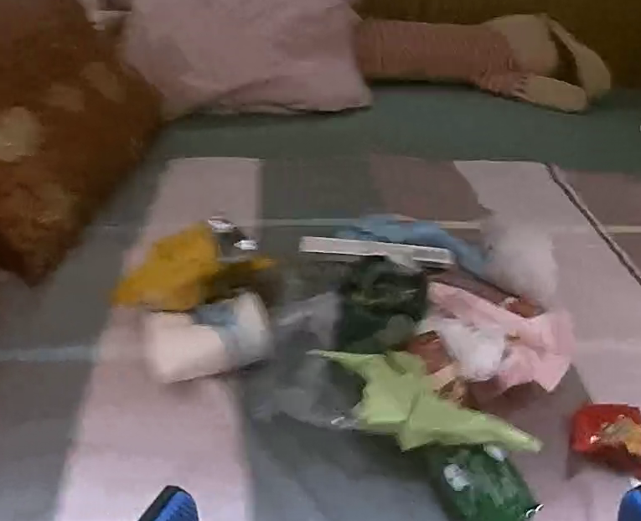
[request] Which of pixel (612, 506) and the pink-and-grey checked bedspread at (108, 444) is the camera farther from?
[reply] the pink-and-grey checked bedspread at (108, 444)
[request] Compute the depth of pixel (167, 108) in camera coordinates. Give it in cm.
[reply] 87.5 centimetres
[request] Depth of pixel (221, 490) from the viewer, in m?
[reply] 0.300 metres
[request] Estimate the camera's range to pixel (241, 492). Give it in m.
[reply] 0.298 metres
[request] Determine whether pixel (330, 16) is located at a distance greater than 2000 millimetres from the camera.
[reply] no
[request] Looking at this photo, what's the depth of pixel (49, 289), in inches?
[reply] 18.9 inches
